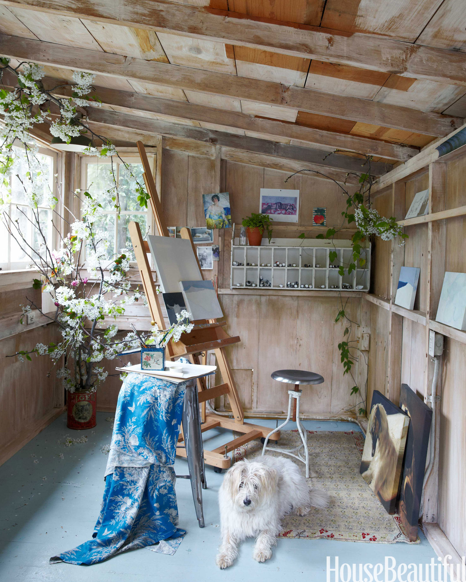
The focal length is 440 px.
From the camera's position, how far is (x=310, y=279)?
391 centimetres

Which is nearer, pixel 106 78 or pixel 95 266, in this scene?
pixel 106 78

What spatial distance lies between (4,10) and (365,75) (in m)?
1.81

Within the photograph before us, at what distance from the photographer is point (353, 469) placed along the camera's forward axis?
122 inches

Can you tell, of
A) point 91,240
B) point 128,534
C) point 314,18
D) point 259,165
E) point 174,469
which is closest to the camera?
point 314,18

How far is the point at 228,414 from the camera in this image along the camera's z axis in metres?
4.05

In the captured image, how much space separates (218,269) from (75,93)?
181 cm

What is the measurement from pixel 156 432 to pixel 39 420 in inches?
74.2

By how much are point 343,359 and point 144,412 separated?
222cm

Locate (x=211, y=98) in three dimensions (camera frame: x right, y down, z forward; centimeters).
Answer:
(-14, -124, 281)

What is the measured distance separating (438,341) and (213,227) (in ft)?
7.29

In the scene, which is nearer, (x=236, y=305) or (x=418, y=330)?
(x=418, y=330)

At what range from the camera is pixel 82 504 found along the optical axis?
2575 mm

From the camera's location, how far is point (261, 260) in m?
3.95

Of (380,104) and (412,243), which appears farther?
(412,243)

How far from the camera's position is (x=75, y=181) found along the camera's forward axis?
157 inches

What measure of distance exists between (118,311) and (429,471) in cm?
220

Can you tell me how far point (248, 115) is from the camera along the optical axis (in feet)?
9.93

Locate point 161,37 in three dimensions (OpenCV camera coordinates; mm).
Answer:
(-348, -1236, 2131)

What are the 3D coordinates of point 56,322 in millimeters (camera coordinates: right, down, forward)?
(-1534, 274, 3807)

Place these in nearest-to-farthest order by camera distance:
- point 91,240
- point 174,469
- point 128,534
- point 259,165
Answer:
point 128,534
point 174,469
point 91,240
point 259,165

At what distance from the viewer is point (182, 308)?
121 inches

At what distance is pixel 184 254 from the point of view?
3319 millimetres
